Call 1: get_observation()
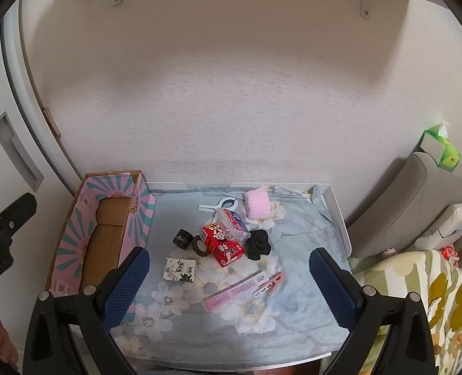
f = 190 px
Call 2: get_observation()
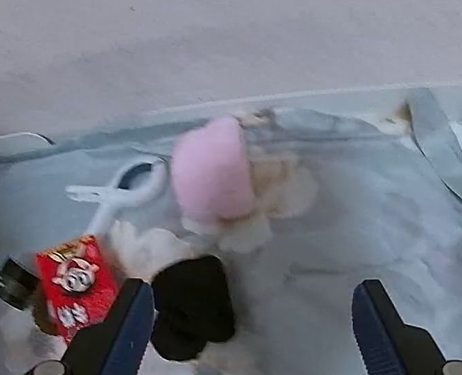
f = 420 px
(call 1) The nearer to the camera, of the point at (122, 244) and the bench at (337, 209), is the point at (122, 244).
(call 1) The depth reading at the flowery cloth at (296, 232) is 0.407 m.
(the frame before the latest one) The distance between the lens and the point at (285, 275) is 0.342 m.
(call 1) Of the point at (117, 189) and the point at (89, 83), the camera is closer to the point at (89, 83).
